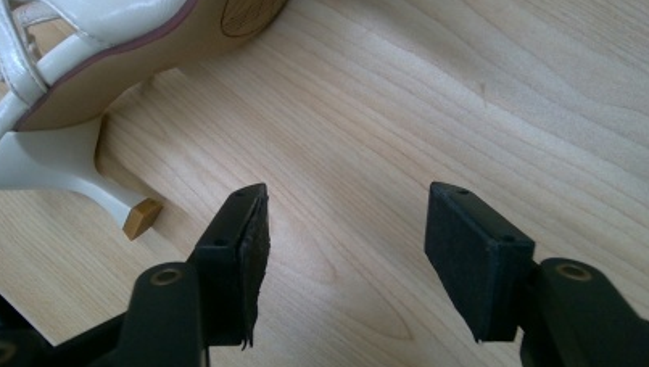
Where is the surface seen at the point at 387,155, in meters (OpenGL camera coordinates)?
(0.027, 0.012, -0.152)

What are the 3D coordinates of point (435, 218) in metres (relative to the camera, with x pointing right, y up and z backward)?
(0.030, -0.009, -0.096)

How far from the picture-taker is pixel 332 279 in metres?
0.155

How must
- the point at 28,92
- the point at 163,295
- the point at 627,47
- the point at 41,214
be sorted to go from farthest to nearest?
the point at 41,214, the point at 627,47, the point at 28,92, the point at 163,295

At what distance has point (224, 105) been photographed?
0.539ft

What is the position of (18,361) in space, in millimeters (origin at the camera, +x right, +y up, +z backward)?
(-45, -26, -50)

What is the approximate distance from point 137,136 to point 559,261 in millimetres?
176

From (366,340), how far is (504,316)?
91 mm

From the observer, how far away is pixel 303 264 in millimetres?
157

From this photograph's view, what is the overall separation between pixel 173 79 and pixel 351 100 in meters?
0.088

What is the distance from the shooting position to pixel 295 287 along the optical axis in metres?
0.157

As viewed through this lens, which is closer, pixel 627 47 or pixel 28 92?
pixel 28 92

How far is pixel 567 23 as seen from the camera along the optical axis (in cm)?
14.3

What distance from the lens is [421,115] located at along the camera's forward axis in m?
0.150

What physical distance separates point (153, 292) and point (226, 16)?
9.0 centimetres

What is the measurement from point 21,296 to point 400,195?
0.200m

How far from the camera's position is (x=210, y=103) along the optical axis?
165 millimetres

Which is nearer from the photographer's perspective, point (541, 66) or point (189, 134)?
point (541, 66)

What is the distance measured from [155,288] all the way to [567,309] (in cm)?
7.1

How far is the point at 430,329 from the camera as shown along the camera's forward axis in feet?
0.484

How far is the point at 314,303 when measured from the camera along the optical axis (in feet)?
0.510

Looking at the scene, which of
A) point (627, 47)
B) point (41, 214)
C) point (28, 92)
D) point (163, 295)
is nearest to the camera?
point (163, 295)

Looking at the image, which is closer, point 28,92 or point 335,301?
point 28,92
